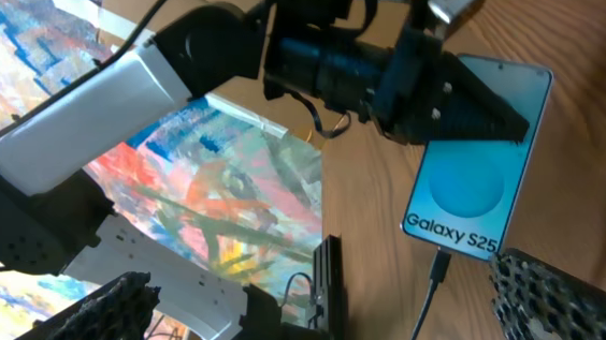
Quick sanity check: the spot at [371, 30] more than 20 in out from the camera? yes
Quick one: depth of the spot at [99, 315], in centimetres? 7.5 cm
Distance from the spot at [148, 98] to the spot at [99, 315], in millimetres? 222 mm
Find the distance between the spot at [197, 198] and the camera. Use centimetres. 111.8 cm
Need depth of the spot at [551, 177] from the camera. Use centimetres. 30.9 cm
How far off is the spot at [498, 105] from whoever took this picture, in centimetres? 23.2 cm
